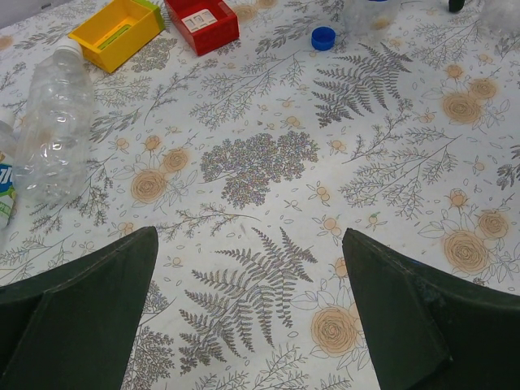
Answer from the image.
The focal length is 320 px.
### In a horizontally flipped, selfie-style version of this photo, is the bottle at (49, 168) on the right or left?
Right.

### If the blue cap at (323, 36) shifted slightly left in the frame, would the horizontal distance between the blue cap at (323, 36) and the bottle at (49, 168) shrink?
Yes.

